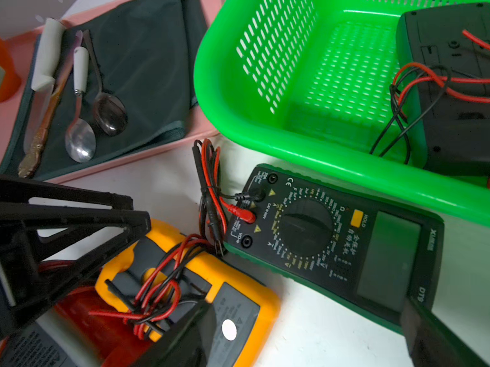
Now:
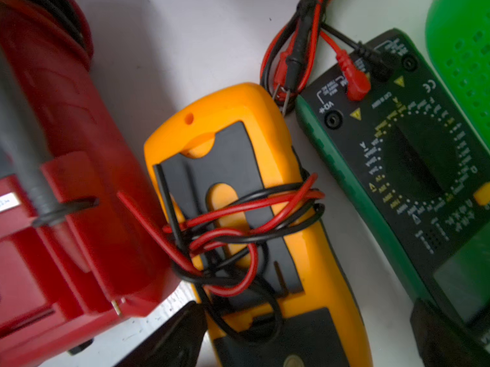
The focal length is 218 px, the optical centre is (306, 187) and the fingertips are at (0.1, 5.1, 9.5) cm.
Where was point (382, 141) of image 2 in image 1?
[278, 233]
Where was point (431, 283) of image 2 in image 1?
[358, 299]
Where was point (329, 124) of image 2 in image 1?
[245, 245]
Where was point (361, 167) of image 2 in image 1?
[275, 257]
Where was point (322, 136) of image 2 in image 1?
[245, 255]
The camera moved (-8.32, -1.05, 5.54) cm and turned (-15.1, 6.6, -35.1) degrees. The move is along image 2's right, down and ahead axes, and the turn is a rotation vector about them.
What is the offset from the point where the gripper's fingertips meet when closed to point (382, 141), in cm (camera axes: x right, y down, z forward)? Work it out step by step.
Match in image 1: (278, 233)
Lens distortion: small
With the camera's turn undone = (278, 233) rotated by (15.1, -6.6, 35.1) degrees = (249, 146)
Shift in x = 249 − 382 = -133 px
Pixels from centre = 249 − 306 = -57 px
Depth = (focal length × move right − pixels from centre × move ahead) ÷ shift = (218 × (-8.32) − (-57) × 5.54) ÷ (-133) = (-1813.76 − (-315.78)) ÷ (-133) = -1497.98 ÷ (-133) = 11.3 cm
Right of the camera ≈ 3.9 cm
Down from the camera ≈ -2.2 cm
Offset = (right, down, depth) − fingertips = (3.9, -2.2, 11.3) − (0.1, 5.1, 9.5) = (3.8, -7.3, 1.8) cm
Would the fingertips close on that exact spot? no
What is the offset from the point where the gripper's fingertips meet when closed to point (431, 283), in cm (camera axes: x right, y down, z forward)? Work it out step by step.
Match in image 1: (358, 299)
Lens distortion: small
With the camera's turn undone = (358, 299) rotated by (15.1, -6.6, 35.1) degrees = (280, 238)
Shift in x = 280 − 431 = -151 px
Pixels from centre = 280 − 306 = -26 px
Depth = (focal length × move right − pixels from centre × move ahead) ÷ shift = (218 × (-8.32) − (-26) × 5.54) ÷ (-151) = (-1813.76 − (-144.04)) ÷ (-151) = -1669.72 ÷ (-151) = 11.1 cm
Right of the camera ≈ 6.4 cm
Down from the camera ≈ 4.5 cm
Offset = (right, down, depth) − fingertips = (6.4, 4.5, 11.1) − (0.1, 5.1, 9.5) = (6.3, -0.6, 1.6) cm
Would the fingertips close on that exact spot? no
